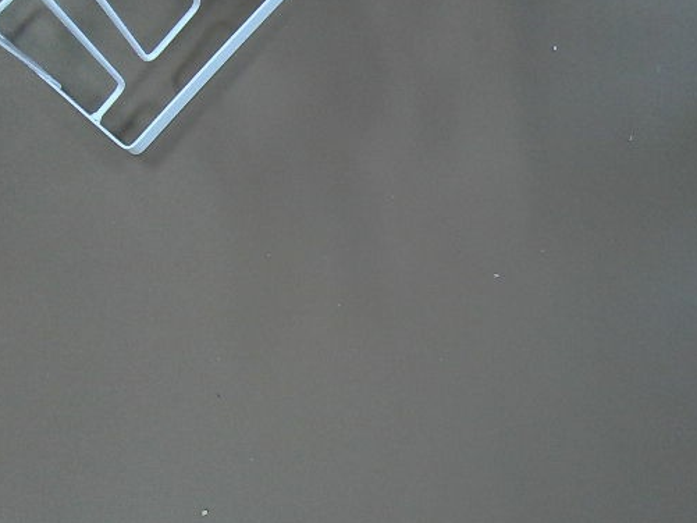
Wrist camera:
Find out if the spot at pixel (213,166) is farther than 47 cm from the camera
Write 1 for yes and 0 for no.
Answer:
0
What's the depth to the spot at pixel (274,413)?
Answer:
34.8 cm
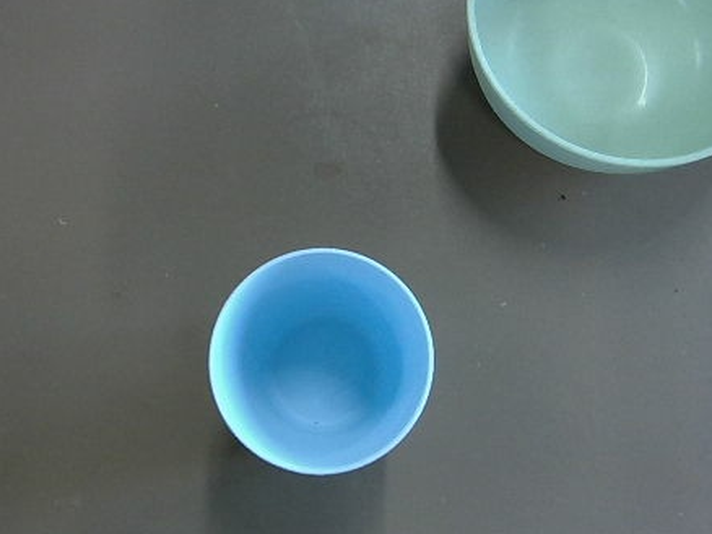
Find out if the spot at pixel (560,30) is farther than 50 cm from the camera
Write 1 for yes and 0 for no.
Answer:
0
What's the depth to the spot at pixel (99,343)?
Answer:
33.8 cm
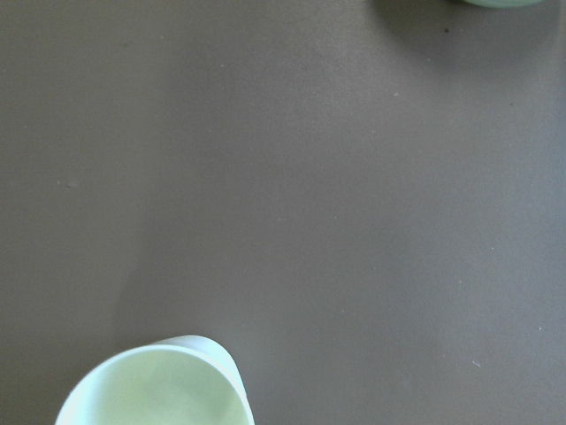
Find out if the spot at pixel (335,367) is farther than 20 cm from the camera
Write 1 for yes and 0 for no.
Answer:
1
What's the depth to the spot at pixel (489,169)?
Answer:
25.9 cm
